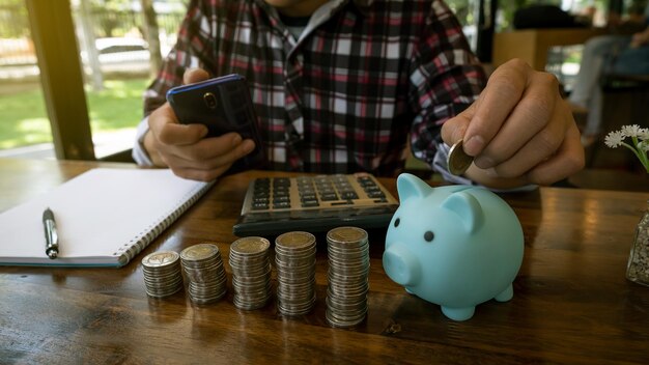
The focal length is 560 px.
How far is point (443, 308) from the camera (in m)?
0.370
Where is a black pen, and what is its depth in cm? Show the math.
Position in the image: (50, 234)
Edge pixels: (48, 207), (53, 258)
Span in pixels = sqrt((53 - 48)^2 + (258 - 207)^2) = 51 px
Physical span ≈ 4.3 cm
Depth = focal length * physical span / span in pixels = 560 * 4.3 / 51 = 47.2 cm
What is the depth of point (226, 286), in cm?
40.8
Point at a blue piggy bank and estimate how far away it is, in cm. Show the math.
Position in the image: (453, 246)
Edge pixels: (397, 209), (511, 284)
Span in pixels = sqrt((511 - 397)^2 + (284 - 209)^2) = 136 px
Physical span ≈ 8.7 cm
Depth = focal length * physical span / span in pixels = 560 * 8.7 / 136 = 35.8 cm
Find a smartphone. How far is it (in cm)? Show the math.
Position in the image: (220, 112)
Edge pixels: (182, 85), (263, 153)
Span in pixels = sqrt((263 - 182)^2 + (153 - 85)^2) = 106 px
Physical span ≈ 10.4 cm
Depth = focal length * physical span / span in pixels = 560 * 10.4 / 106 = 54.9 cm
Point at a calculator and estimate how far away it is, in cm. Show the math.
Position in the image: (315, 204)
Edge pixels: (243, 208), (396, 200)
Span in pixels = sqrt((396 - 243)^2 + (208 - 200)^2) = 153 px
Physical span ≈ 13.5 cm
Depth = focal length * physical span / span in pixels = 560 * 13.5 / 153 = 49.4 cm
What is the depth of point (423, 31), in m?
0.747
